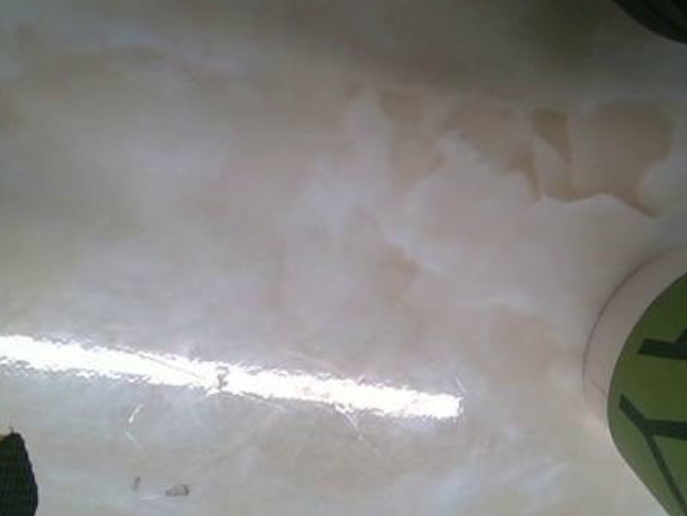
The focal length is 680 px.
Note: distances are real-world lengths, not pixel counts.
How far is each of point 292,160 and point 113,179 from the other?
0.117 feet

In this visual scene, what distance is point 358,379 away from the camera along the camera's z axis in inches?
6.41

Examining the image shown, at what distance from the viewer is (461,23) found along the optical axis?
14.0 centimetres

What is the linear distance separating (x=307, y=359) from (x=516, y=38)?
0.086m

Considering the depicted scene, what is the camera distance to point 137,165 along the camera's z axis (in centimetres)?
13.3

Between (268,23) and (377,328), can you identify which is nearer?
(268,23)

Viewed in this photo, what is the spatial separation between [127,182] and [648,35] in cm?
12.0

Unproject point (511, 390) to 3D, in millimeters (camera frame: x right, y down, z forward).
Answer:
(44, 34, 175)

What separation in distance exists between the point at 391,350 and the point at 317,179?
46 mm

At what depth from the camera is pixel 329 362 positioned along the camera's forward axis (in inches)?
6.27

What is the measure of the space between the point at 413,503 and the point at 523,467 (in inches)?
1.26

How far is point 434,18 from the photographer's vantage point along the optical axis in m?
0.138

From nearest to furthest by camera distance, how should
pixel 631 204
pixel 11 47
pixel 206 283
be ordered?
pixel 11 47 < pixel 206 283 < pixel 631 204

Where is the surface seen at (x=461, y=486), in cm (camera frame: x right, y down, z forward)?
(3.2, 6.1, 18.2)

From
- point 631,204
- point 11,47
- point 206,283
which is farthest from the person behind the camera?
point 631,204

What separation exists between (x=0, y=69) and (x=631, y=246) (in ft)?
0.483

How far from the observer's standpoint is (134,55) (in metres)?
0.126

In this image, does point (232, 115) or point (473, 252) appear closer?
point (232, 115)

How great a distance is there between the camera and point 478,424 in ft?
0.579

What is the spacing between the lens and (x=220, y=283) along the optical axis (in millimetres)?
146

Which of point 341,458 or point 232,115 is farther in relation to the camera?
point 341,458

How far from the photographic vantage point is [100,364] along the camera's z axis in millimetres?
145

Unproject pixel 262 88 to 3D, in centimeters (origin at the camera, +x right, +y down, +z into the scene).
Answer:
(-1.6, -3.4, 13.4)
